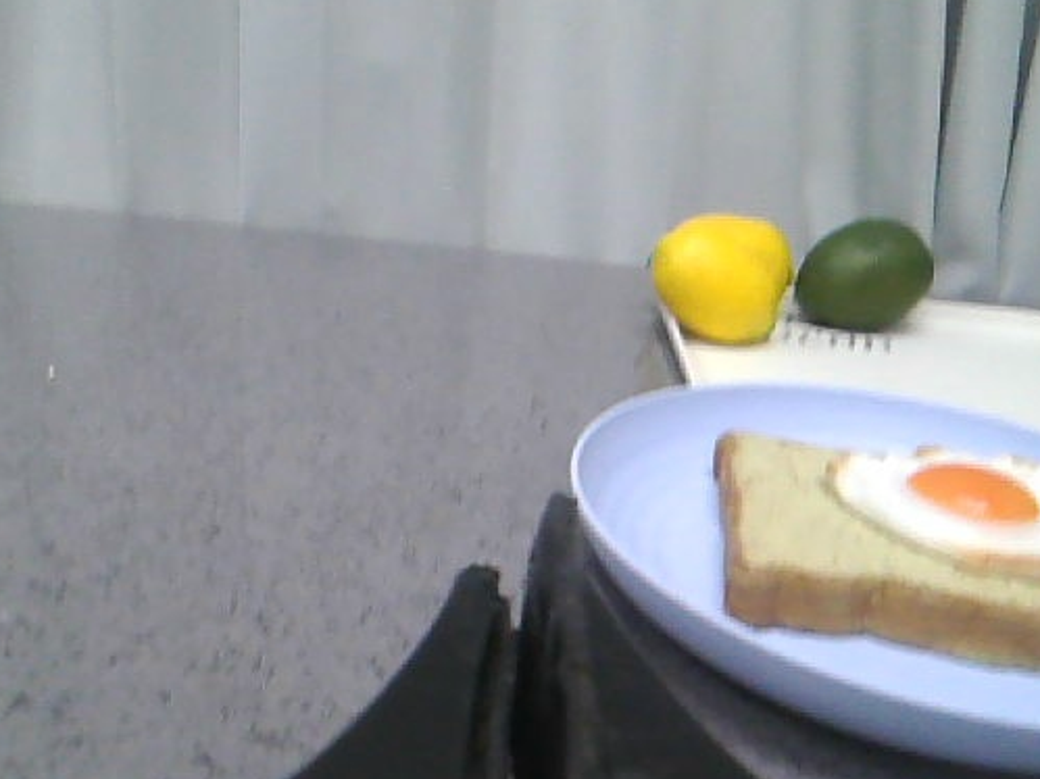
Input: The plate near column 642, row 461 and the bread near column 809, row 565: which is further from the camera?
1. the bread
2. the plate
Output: 2.
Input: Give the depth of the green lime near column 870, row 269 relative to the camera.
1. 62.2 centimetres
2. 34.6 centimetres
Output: 1.
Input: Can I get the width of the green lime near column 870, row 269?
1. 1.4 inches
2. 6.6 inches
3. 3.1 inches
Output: 3.
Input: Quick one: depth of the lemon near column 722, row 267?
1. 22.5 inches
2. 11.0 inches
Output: 1.
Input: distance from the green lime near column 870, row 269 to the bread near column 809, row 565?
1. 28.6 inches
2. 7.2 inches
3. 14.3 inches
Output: 3.
